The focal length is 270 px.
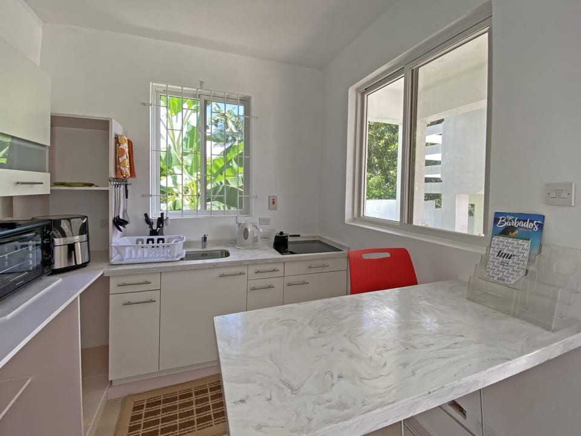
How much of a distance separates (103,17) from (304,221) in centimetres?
231

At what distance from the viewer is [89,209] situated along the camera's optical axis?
2090 millimetres

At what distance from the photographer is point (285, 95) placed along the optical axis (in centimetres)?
272

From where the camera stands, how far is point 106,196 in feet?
7.03

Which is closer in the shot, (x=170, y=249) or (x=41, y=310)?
(x=41, y=310)

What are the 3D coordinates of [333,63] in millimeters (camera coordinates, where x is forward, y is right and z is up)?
(2637, 421, 1500)

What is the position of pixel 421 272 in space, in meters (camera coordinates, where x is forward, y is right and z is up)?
(1.66, 0.80, -0.34)

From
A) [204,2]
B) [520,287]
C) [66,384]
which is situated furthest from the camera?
[204,2]

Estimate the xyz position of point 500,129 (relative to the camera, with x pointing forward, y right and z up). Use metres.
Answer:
(1.25, 0.97, 0.41)

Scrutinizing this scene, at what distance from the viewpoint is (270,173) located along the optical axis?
2.69 m

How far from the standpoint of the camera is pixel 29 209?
72.7 inches

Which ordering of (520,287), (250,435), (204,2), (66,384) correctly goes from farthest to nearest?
1. (204,2)
2. (66,384)
3. (520,287)
4. (250,435)

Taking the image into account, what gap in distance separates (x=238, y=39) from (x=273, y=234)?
67.3 inches

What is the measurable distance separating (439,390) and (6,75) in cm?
208

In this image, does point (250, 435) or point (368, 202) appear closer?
point (250, 435)

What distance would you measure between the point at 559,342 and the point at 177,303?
73.8 inches

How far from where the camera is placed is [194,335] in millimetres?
1873

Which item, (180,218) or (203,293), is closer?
(203,293)

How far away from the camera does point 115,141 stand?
6.15 ft

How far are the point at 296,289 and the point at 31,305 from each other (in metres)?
1.53

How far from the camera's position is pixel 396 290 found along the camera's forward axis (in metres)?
1.27

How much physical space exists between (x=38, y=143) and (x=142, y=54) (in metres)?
1.16

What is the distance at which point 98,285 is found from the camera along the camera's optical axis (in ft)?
6.57
